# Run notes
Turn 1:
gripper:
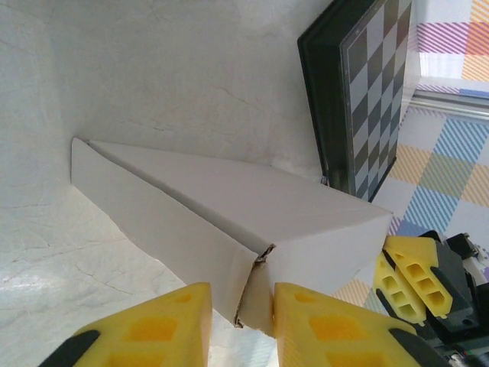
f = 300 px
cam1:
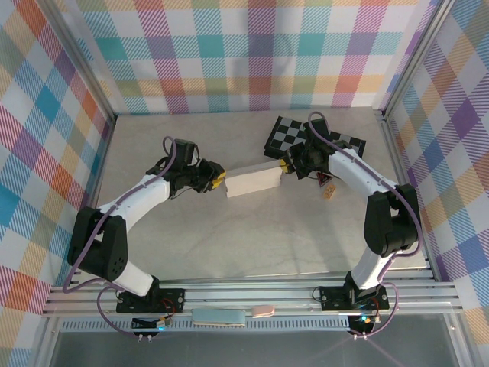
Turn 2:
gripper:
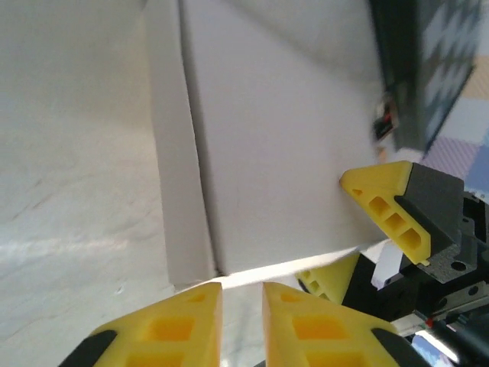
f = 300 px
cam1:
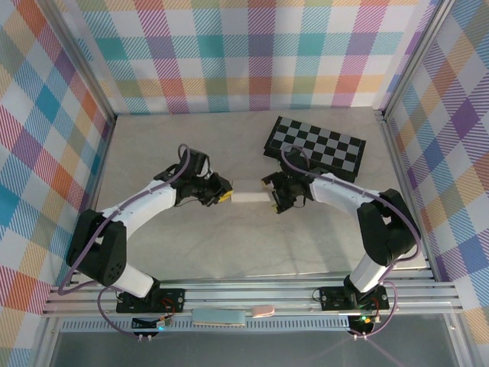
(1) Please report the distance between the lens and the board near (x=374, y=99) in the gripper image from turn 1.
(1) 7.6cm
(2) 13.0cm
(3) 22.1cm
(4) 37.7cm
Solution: 4
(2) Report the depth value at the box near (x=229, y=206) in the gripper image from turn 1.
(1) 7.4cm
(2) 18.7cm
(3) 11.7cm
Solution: 3
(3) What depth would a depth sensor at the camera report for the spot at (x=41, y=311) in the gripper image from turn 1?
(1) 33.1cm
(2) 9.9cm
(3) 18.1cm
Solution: 3
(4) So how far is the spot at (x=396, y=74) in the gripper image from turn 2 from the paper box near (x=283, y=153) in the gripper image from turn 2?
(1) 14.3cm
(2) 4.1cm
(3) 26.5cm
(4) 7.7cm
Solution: 3
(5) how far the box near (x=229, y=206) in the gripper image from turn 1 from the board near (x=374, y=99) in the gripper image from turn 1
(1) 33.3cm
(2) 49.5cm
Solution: 1
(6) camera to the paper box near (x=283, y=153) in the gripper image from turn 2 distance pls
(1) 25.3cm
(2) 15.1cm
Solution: 2
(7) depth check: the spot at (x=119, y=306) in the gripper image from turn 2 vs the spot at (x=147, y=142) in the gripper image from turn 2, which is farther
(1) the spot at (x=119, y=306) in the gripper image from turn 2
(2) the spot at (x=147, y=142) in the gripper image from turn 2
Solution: 1
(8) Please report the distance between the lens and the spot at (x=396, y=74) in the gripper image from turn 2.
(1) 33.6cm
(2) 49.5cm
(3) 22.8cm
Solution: 1
